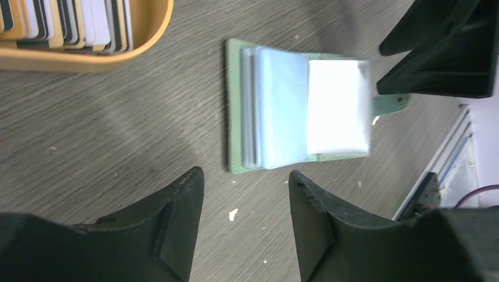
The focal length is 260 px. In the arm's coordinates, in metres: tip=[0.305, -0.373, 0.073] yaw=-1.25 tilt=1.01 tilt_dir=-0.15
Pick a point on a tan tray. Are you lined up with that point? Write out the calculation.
Tan tray: at (89, 60)
Spot straight below the gripper: (205, 165)
Offset right in the picture ≈ -0.077 m
Offset up in the picture ≈ 0.054 m
Picture right, in the arm's axes = (cos(yaw), sin(yaw)) = (cos(-1.25), sin(-1.25)) = (0.315, -0.949)
Picture up, in the arm's axes = (-sin(yaw), cos(yaw)) = (0.949, 0.315)
Move = offset right × picture right + offset up × picture up = -0.077 × (0.315, -0.949) + 0.054 × (0.949, 0.315) = (0.027, 0.090) m
Goal = tip + move = (0.305, -0.373) + (0.027, 0.090) = (0.332, -0.283) m
Distance to move = √(0.027² + 0.090²) = 0.094 m
Lined up (within 0.02 m)? 0.094 ≥ 0.02, so no
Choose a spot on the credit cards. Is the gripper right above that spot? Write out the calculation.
Credit cards: at (65, 23)
Spot straight below the gripper: (205, 165)
Offset right in the picture ≈ -0.085 m
Offset up in the picture ≈ 0.073 m
Picture right, in the arm's axes = (cos(yaw), sin(yaw)) = (cos(-1.25), sin(-1.25)) = (0.315, -0.949)
Picture up, in the arm's axes = (-sin(yaw), cos(yaw)) = (0.949, 0.315)
Move = offset right × picture right + offset up × picture up = -0.085 × (0.315, -0.949) + 0.073 × (0.949, 0.315) = (0.043, 0.104) m
Goal = tip + move = (0.305, -0.373) + (0.043, 0.104) = (0.348, -0.269) m
Distance to move = √(0.043² + 0.104²) = 0.113 m
Lined up (within 0.02 m)? 0.113 ≥ 0.02, so no
